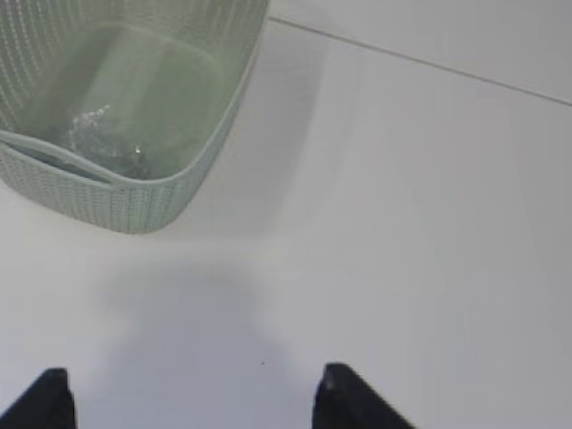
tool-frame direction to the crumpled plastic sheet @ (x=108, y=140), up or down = down
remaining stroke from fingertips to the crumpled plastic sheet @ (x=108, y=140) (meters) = 0.357
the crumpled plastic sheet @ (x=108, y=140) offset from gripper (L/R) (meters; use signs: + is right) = -0.052
